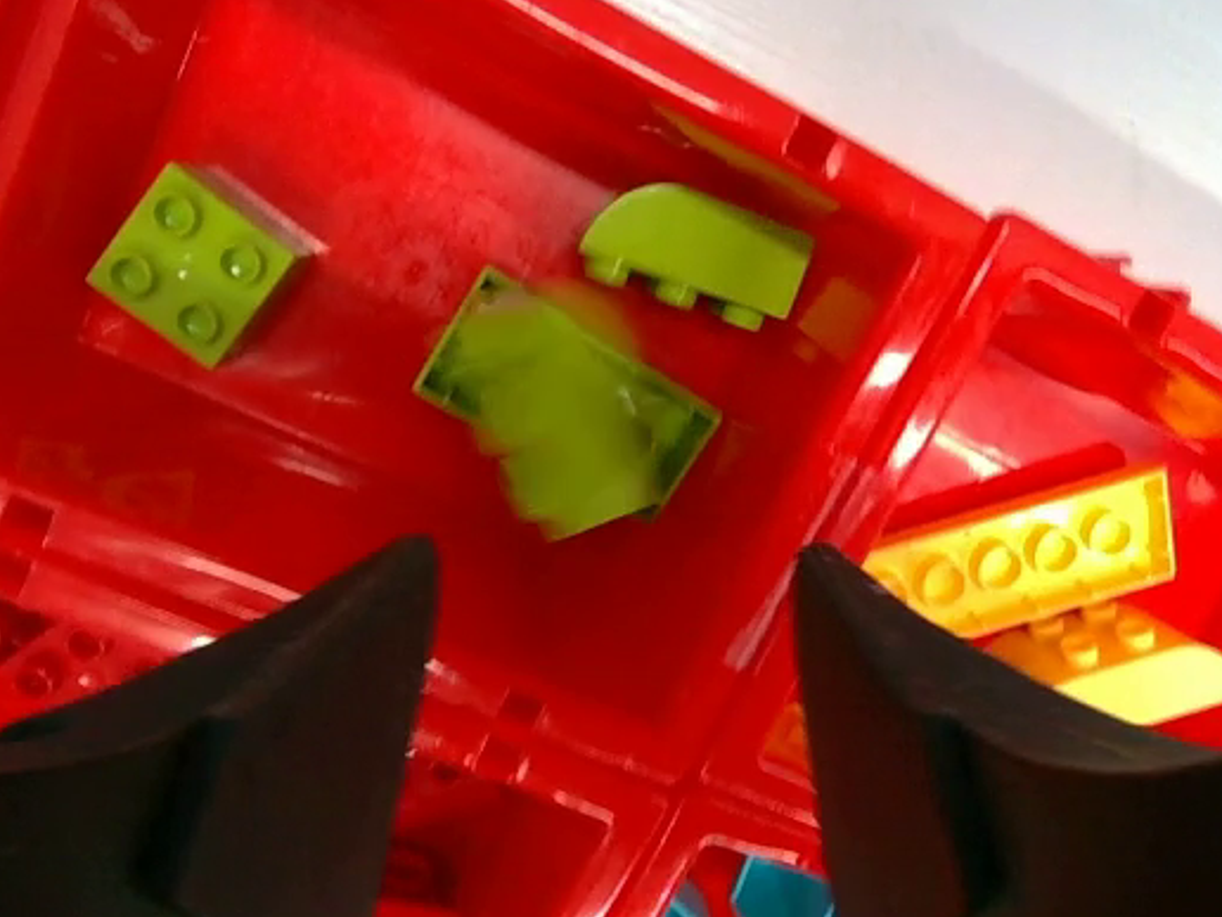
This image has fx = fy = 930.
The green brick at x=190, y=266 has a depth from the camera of 193 mm.
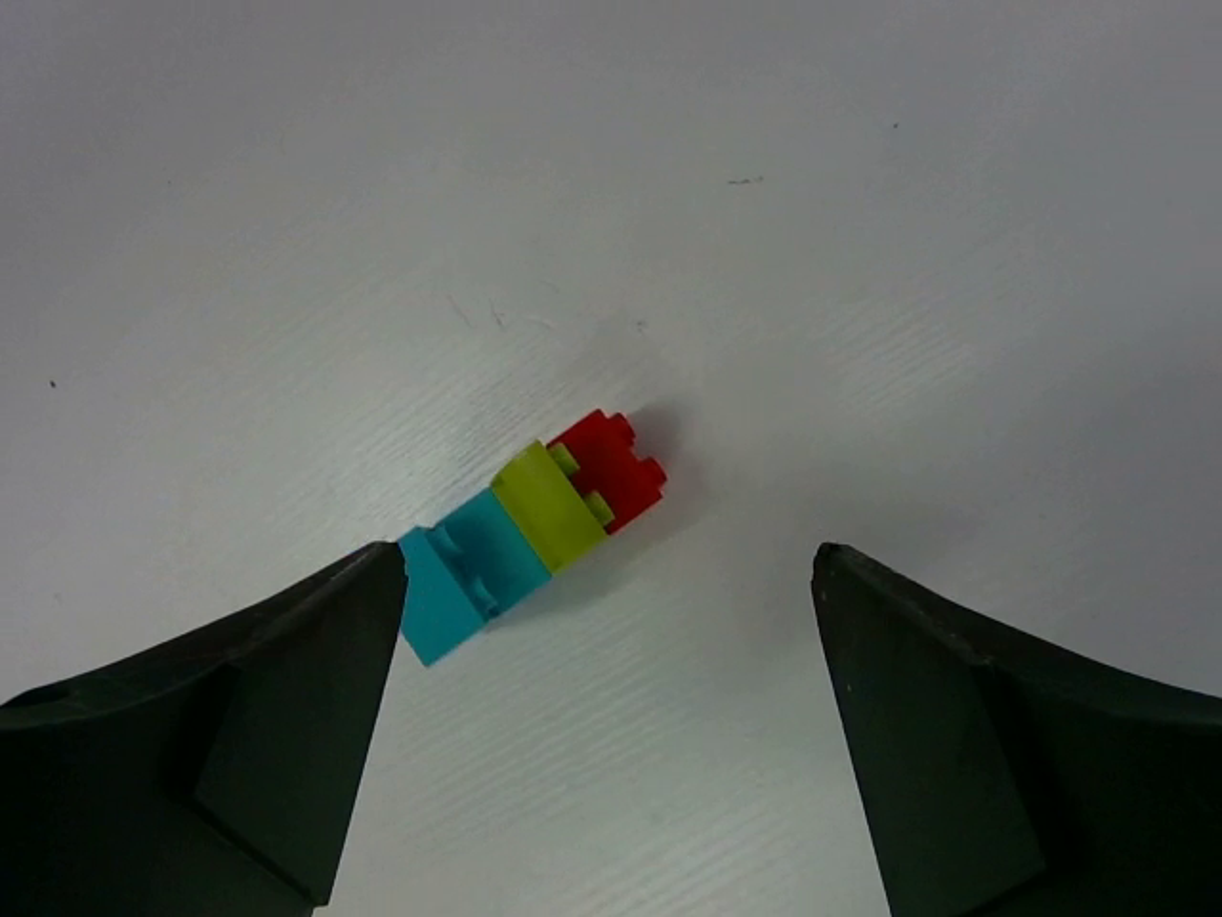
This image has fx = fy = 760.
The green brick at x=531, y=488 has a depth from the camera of 197 mm.
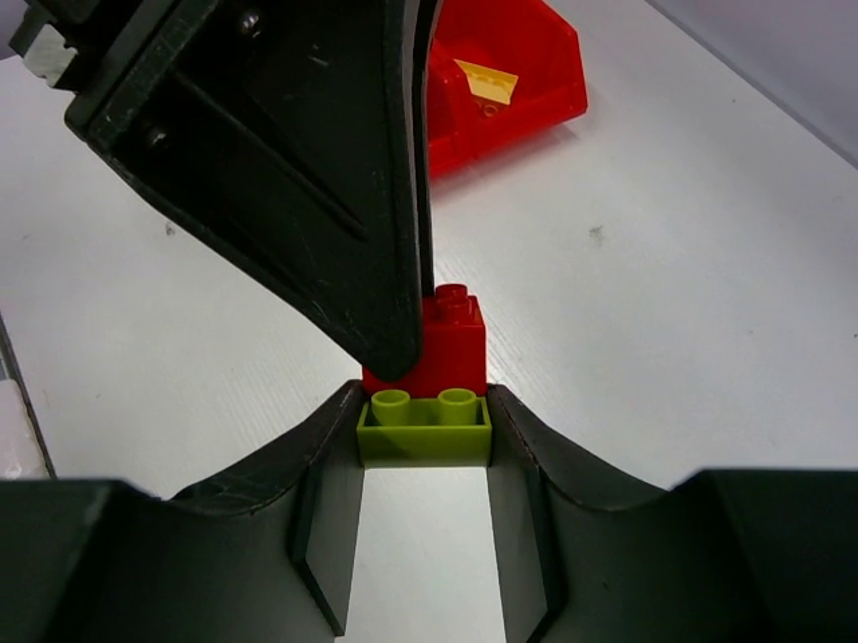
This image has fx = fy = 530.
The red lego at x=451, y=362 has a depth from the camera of 133 mm.
